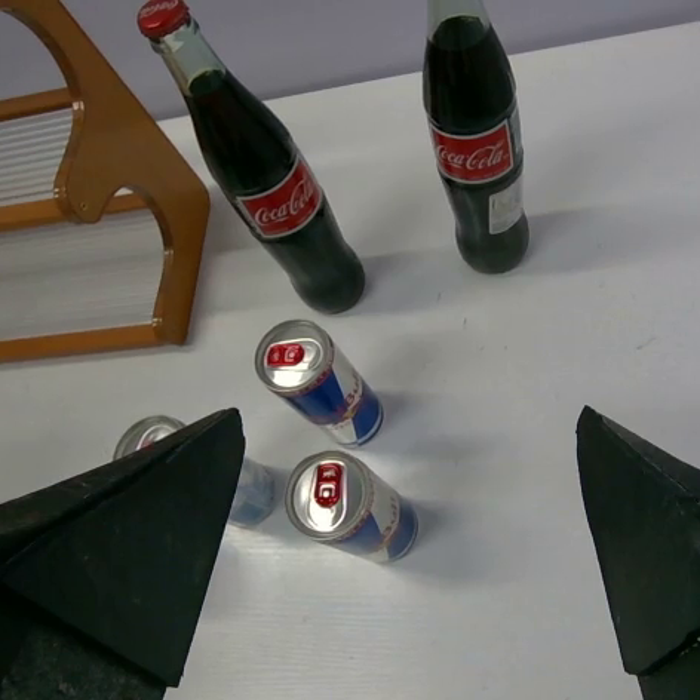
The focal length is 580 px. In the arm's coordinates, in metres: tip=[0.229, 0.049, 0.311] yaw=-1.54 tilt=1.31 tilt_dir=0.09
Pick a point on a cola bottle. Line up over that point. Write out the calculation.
Cola bottle: pixel (255, 162)
Spot straight below the gripper: (510, 550)
Gap right in the picture: about -0.133 m
Gap up in the picture: about 0.219 m
Picture right, in the arm's axes = (cos(yaw), sin(yaw)) = (cos(-1.54), sin(-1.54)) = (0.031, -1.000)
Picture up, in the arm's axes = (-sin(yaw), cos(yaw)) = (1.000, 0.031)
Move = gap right * picture right + gap up * picture up = -0.133 * (0.031, -1.000) + 0.219 * (1.000, 0.031) = (0.215, 0.140) m
Target = tip + move = (0.229, 0.049) + (0.215, 0.140) = (0.444, 0.189) m
Length of the move = sqrt(0.215^2 + 0.140^2) = 0.257 m
Lined up before moving (within 0.02 m)? 0.257 >= 0.02, so no
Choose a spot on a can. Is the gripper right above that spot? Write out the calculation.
Can: pixel (301, 364)
Spot straight below the gripper: (510, 550)
Gap right in the picture: about -0.114 m
Gap up in the picture: about 0.101 m
Picture right, in the arm's axes = (cos(yaw), sin(yaw)) = (cos(-1.54), sin(-1.54)) = (0.031, -1.000)
Picture up, in the arm's axes = (-sin(yaw), cos(yaw)) = (1.000, 0.031)
Move = gap right * picture right + gap up * picture up = -0.114 * (0.031, -1.000) + 0.101 * (1.000, 0.031) = (0.097, 0.117) m
Target = tip + move = (0.229, 0.049) + (0.097, 0.117) = (0.326, 0.166) m
Length of the move = sqrt(0.097^2 + 0.117^2) = 0.152 m
Lined up (within 0.02 m)? 0.152 >= 0.02, so no
